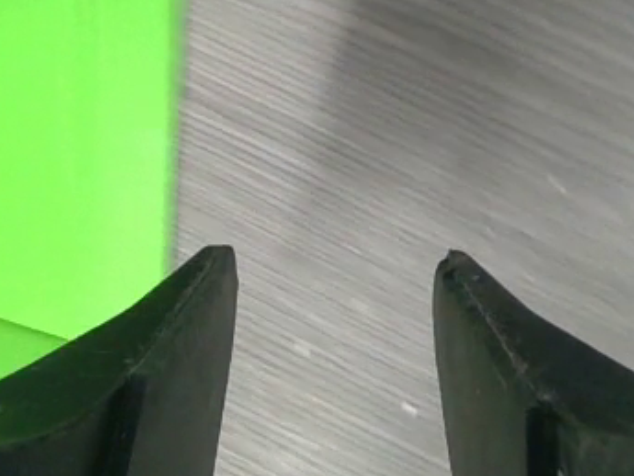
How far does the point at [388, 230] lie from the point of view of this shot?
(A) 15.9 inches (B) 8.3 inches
B
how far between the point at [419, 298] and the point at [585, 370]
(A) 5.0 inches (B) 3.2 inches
A
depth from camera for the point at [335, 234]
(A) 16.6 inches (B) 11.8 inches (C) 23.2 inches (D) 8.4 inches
D
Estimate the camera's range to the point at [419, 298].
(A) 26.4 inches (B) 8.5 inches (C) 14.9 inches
B
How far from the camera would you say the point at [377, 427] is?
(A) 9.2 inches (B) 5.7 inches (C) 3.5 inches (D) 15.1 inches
A
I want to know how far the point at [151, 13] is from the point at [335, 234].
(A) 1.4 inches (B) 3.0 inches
B
